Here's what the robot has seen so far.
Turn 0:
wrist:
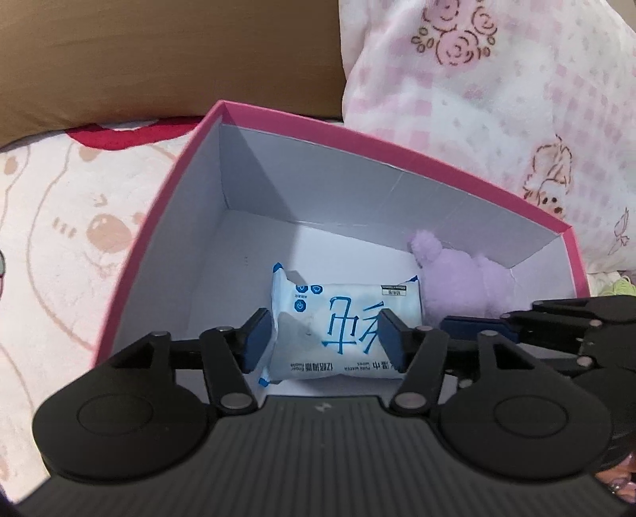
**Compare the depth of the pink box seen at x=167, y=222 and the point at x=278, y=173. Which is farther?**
the point at x=278, y=173

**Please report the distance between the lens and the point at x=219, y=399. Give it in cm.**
6.2 cm

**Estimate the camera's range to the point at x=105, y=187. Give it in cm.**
22.2 cm

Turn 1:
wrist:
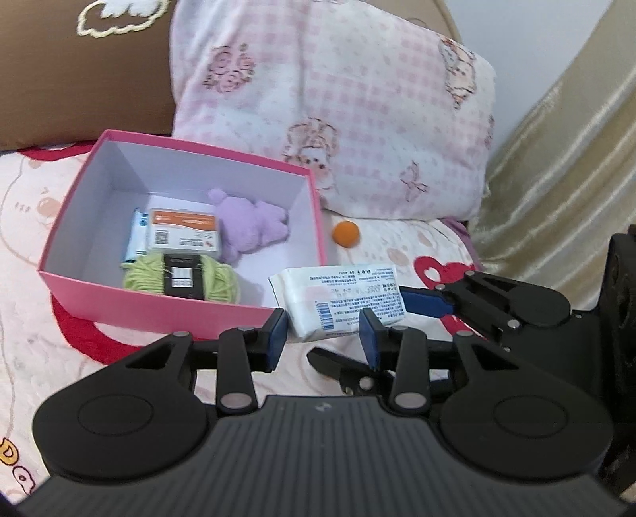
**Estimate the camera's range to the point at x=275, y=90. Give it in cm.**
37.8 cm

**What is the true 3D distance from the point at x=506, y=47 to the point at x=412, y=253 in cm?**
63.5 cm

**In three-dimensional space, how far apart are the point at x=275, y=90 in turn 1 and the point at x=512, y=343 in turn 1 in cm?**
40.5 cm

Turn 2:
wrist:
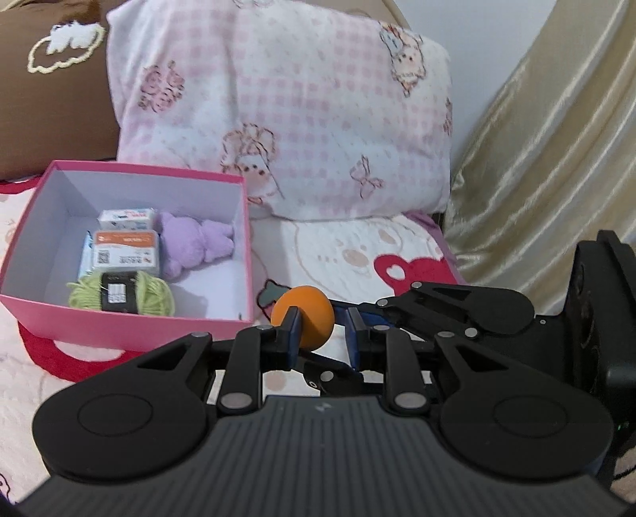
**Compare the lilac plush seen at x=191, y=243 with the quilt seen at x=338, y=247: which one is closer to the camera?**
the lilac plush

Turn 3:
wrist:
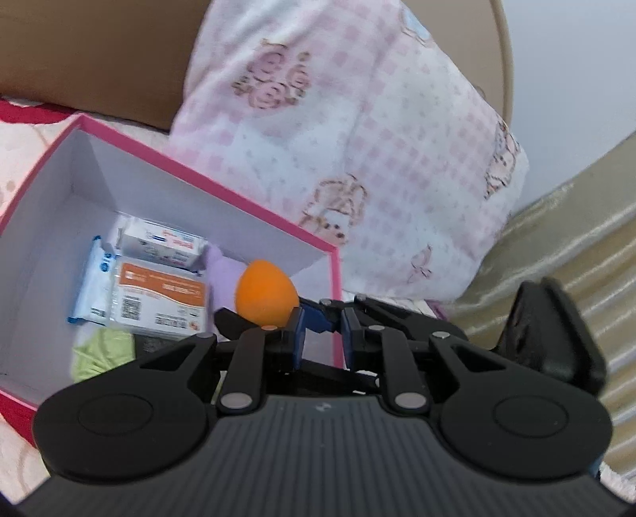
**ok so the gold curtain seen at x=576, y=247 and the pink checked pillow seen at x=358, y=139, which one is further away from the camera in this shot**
the gold curtain

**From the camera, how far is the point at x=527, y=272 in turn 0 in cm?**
23.2 cm

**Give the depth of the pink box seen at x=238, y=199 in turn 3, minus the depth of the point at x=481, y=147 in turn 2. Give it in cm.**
-56.2 cm

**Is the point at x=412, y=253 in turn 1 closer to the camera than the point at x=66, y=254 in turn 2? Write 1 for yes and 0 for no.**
0

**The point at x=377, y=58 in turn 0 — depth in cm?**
19.1 cm

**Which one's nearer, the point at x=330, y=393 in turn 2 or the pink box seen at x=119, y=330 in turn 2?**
the point at x=330, y=393 in turn 2

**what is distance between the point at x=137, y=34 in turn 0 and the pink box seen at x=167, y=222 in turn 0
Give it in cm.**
20.6 cm

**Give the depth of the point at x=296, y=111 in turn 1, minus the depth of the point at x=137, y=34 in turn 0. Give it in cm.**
21.7 cm

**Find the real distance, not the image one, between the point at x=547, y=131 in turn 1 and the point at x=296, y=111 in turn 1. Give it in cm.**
81.7 cm

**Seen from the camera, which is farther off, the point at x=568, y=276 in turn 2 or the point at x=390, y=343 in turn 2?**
the point at x=568, y=276 in turn 2

